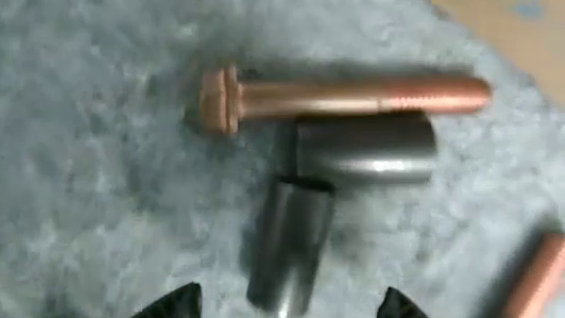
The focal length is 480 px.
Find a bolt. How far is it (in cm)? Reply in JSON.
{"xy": [344, 96], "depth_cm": 12.3}
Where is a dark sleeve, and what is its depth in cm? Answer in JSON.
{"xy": [291, 243], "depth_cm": 12.4}
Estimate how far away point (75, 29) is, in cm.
13.0
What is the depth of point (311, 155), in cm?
11.9
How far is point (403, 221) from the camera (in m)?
0.136
